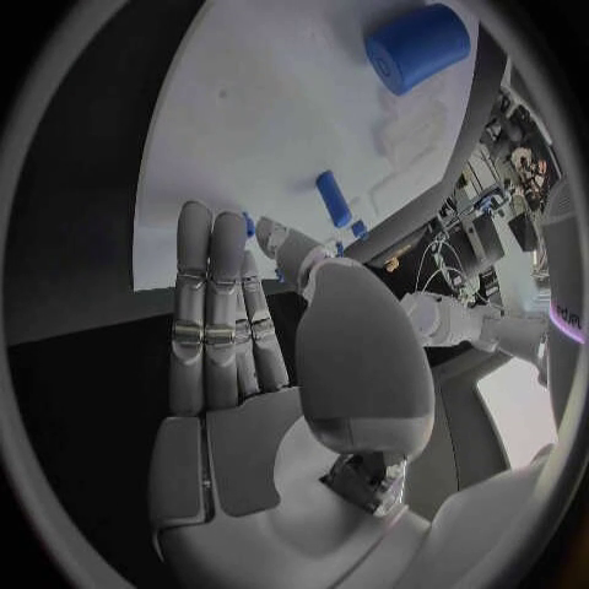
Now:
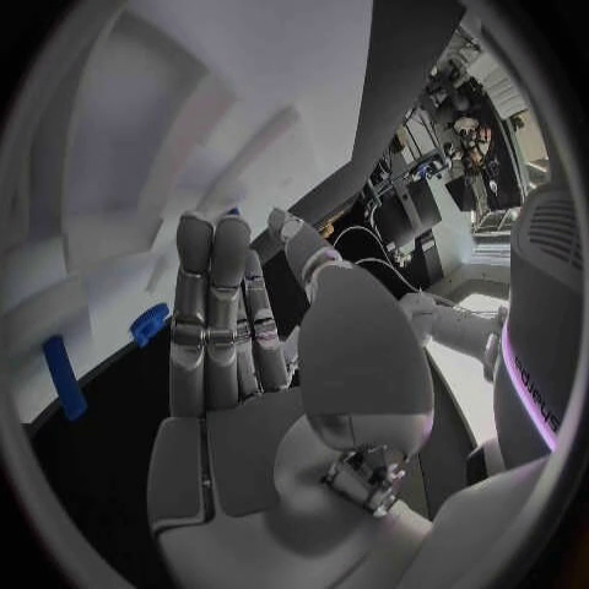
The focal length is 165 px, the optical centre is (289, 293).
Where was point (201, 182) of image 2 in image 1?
[403, 161]
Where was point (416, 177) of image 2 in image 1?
[480, 212]
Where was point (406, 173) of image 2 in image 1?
[471, 207]
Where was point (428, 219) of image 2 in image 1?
[493, 252]
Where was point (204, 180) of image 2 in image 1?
[404, 161]
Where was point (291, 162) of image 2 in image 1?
[423, 170]
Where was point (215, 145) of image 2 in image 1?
[415, 148]
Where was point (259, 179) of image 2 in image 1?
[411, 174]
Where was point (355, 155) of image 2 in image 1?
[443, 177]
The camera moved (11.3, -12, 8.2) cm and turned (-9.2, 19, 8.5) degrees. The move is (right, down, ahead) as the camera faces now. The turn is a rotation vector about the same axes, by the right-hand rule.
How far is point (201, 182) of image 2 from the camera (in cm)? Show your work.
Same point in image 1: (403, 161)
Lens distortion: too large to triangulate
Depth ~ 7.5 cm
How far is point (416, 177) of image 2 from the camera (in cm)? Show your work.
Same point in image 1: (480, 212)
Lens distortion: too large to triangulate
Depth ~ 96.8 cm
